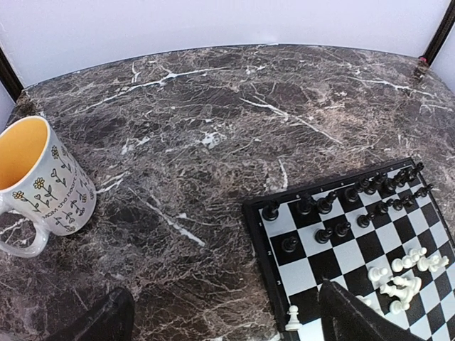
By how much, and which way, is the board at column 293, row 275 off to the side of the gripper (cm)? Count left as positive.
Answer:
-7
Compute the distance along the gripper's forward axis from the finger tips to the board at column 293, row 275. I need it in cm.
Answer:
10
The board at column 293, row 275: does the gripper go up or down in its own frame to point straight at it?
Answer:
down
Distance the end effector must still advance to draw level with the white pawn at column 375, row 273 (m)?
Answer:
0.08
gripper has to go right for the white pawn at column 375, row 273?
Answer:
yes
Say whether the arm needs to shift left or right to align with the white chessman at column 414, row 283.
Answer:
right
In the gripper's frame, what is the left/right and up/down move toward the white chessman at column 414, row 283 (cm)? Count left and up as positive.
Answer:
(-21, -10)
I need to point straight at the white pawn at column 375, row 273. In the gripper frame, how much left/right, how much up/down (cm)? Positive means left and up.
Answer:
(-16, -10)
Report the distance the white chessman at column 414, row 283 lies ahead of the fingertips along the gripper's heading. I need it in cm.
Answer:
6
